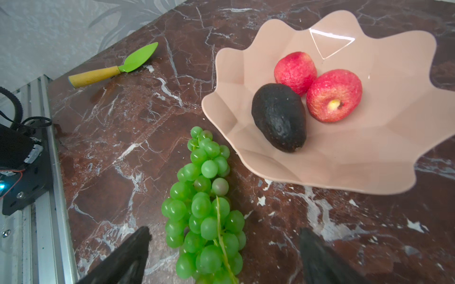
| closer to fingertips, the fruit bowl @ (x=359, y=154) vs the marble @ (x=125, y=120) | the fruit bowl |
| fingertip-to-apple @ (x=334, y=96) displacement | right 5.2in / up 2.0in / forward 4.9in |
